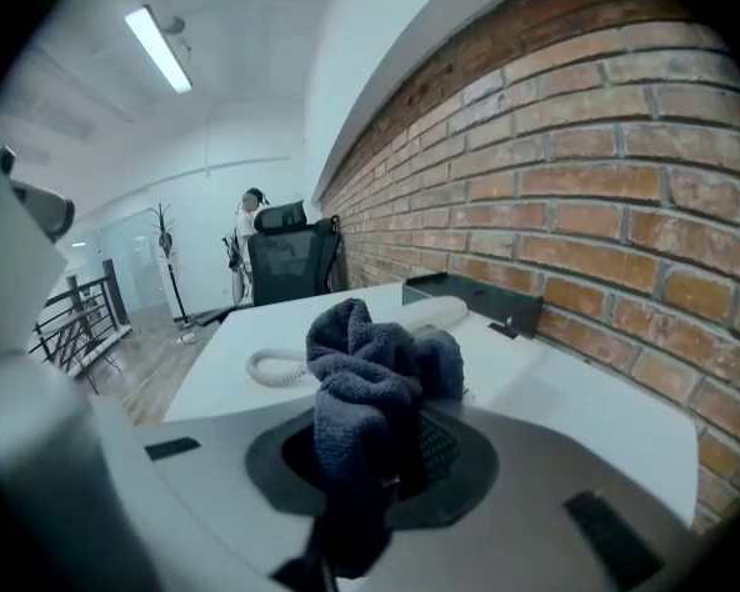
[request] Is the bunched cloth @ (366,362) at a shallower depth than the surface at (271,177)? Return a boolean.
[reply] true
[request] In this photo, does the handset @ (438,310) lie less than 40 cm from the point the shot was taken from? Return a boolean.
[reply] true
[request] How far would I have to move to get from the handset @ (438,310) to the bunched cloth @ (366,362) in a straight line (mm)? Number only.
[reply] 177
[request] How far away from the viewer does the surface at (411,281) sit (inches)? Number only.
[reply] 16.2
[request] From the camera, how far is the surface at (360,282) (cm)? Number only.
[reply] 127.4
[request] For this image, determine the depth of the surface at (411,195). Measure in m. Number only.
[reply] 0.568
